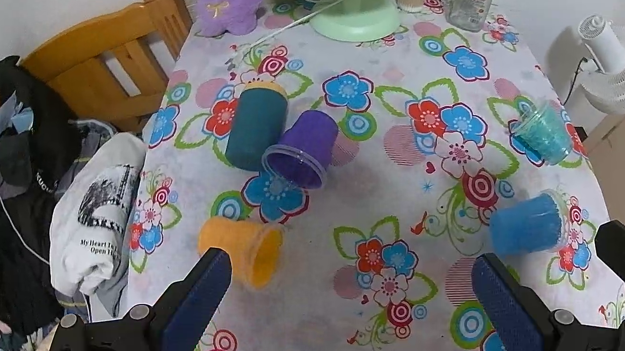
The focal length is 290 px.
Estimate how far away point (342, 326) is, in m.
0.280
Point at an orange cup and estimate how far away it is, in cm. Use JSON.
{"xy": [252, 243], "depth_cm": 25.2}
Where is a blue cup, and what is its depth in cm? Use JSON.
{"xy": [530, 226], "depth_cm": 26.9}
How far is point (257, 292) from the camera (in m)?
0.296
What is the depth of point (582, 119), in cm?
111.8
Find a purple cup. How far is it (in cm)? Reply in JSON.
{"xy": [300, 156], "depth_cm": 29.3}
